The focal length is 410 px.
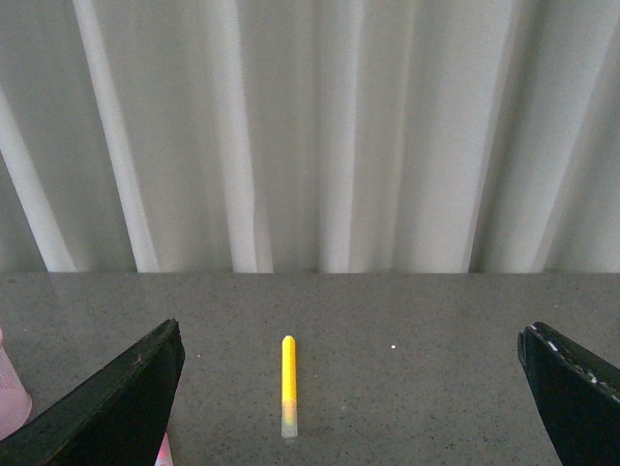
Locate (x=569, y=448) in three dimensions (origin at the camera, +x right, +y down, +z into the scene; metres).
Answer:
(0.053, 0.044, 0.082)

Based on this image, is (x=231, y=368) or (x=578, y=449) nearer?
(x=578, y=449)

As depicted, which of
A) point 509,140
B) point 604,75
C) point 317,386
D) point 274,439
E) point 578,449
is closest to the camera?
point 578,449

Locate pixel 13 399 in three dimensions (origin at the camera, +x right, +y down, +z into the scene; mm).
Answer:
(-295, 166, 404)

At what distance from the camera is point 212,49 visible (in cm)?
51.9

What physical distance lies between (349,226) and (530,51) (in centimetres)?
32.7

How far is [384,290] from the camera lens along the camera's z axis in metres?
0.613

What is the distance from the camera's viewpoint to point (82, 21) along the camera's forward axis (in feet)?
1.537

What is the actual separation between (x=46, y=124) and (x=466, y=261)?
652 millimetres

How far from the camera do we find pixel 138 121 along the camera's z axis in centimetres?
54.3

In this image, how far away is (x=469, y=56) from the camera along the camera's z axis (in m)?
0.501

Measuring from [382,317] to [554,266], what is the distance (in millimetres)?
344

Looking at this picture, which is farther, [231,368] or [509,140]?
[509,140]

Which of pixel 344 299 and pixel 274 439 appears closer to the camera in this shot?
pixel 274 439

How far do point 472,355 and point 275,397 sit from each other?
0.240m

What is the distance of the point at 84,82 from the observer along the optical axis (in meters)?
0.572

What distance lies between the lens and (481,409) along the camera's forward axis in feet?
1.383

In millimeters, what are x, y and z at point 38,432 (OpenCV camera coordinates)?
(-42, 31, 63)

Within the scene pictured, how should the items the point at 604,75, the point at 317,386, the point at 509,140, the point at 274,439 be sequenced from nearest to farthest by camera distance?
the point at 274,439, the point at 317,386, the point at 604,75, the point at 509,140

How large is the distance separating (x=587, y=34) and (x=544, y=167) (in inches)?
6.51

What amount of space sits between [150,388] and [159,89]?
540 mm

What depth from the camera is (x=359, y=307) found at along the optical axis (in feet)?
1.892

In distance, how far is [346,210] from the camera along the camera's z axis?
60.9 cm
